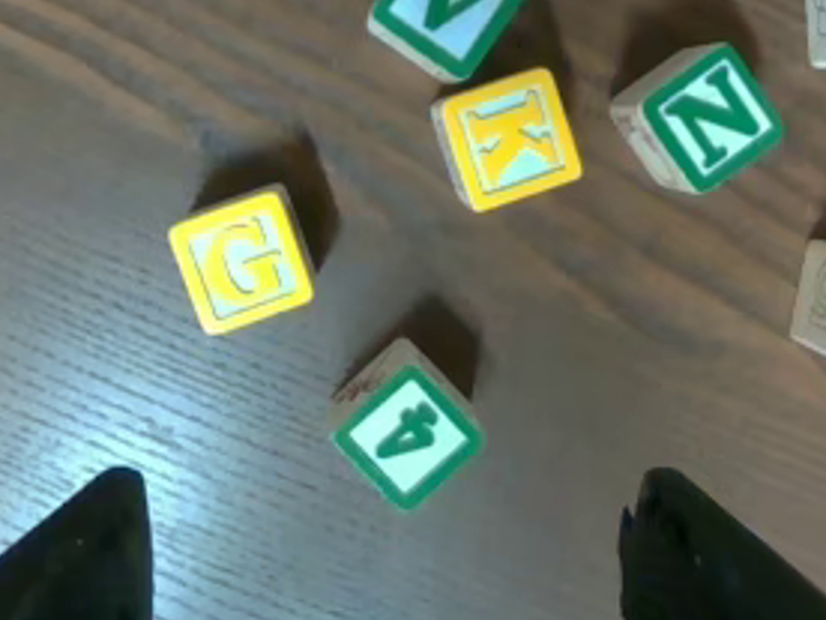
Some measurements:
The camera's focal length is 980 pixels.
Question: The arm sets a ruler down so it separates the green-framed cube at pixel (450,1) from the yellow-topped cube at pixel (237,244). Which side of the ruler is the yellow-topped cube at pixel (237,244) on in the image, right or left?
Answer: left

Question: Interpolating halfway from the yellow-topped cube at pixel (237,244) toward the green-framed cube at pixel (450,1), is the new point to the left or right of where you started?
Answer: right

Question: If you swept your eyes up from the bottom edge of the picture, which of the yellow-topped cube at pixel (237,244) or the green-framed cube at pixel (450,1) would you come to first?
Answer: the yellow-topped cube

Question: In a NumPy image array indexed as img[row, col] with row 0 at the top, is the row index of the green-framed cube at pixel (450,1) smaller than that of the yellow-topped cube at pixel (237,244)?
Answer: yes

